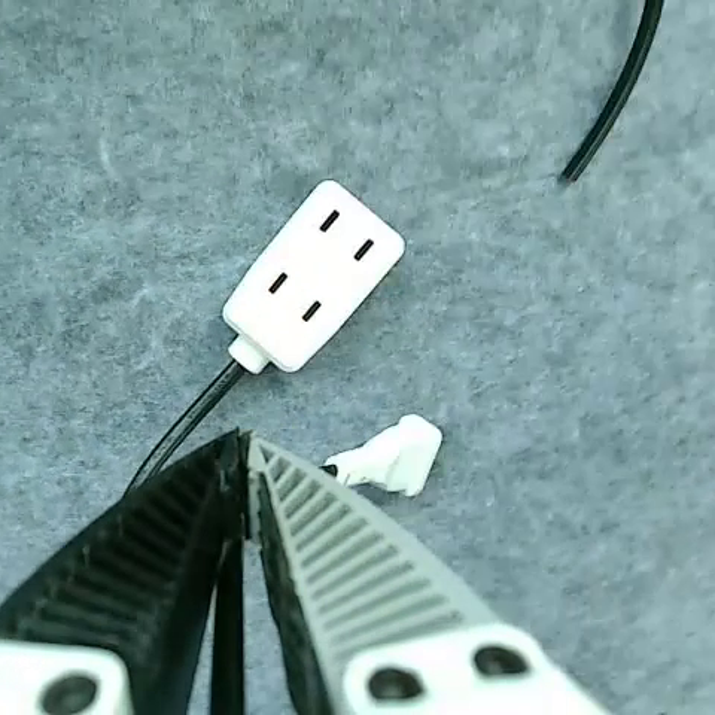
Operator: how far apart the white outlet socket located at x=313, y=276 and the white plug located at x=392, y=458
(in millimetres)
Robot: 65mm
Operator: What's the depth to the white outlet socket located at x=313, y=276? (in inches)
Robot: 7.3in
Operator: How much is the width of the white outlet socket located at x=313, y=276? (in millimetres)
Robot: 30mm
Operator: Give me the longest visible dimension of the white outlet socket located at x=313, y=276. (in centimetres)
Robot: 5.8cm
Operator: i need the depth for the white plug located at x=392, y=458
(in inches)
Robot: 8.3in
